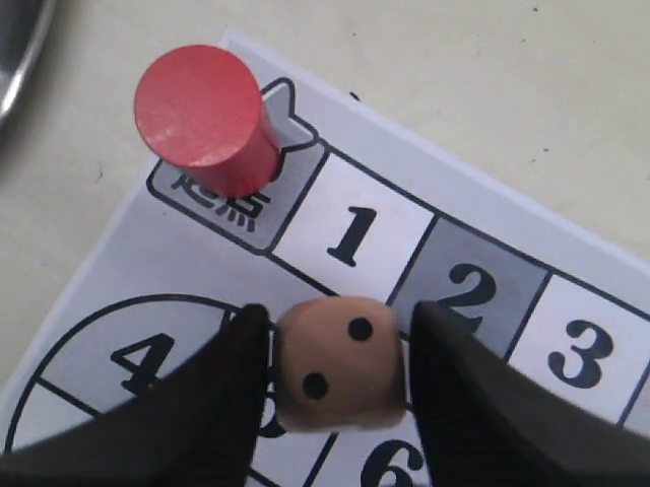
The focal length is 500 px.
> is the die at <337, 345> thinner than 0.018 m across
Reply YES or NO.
NO
